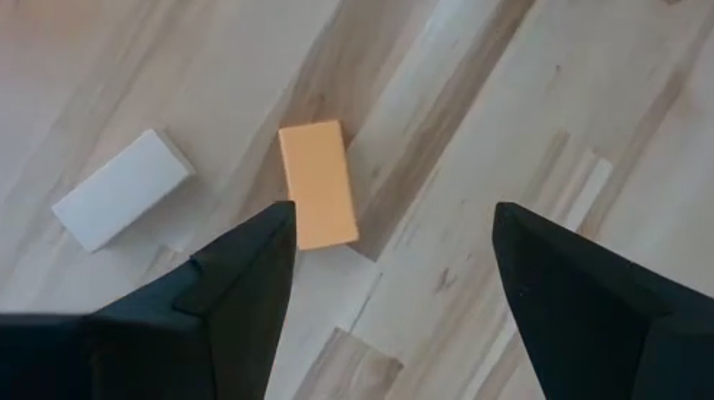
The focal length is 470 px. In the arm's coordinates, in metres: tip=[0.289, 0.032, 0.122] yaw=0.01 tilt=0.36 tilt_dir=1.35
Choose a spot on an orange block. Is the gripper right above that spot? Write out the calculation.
Orange block: pixel (317, 185)
Spot straight below the gripper: (358, 181)
Gap right in the picture ≈ -0.022 m
Gap up in the picture ≈ -0.001 m
Picture right, in the arm's axes = (cos(yaw), sin(yaw)) = (cos(0.01), sin(0.01)) = (1.000, 0.010)
Picture up, in the arm's axes = (-sin(yaw), cos(yaw)) = (-0.010, 1.000)
Move = gap right × picture right + gap up × picture up = -0.022 × (1.000, 0.010) + (-0.001) × (-0.010, 1.000) = (-0.022, -0.001) m
Goal = tip + move = (0.289, 0.032) + (-0.022, -0.001) = (0.267, 0.031) m
Distance to move = √((-0.022)² + (-0.001)²) = 0.022 m
Lined up (within 0.02 m)? 0.022 ≥ 0.02, so no
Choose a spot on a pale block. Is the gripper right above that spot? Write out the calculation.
Pale block: pixel (120, 187)
Spot straight below the gripper: (358, 181)
Gap right in the picture ≈ -0.116 m
Gap up in the picture ≈ -0.001 m
Picture right, in the arm's axes = (cos(yaw), sin(yaw)) = (cos(0.01), sin(0.01)) = (1.000, 0.010)
Picture up, in the arm's axes = (-sin(yaw), cos(yaw)) = (-0.010, 1.000)
Move = gap right × picture right + gap up × picture up = -0.116 × (1.000, 0.010) + (-0.001) × (-0.010, 1.000) = (-0.116, -0.002) m
Goal = tip + move = (0.289, 0.032) + (-0.116, -0.002) = (0.173, 0.030) m
Distance to move = √((-0.116)² + (-0.002)²) = 0.116 m
Lined up (within 0.02 m)? 0.116 ≥ 0.02, so no
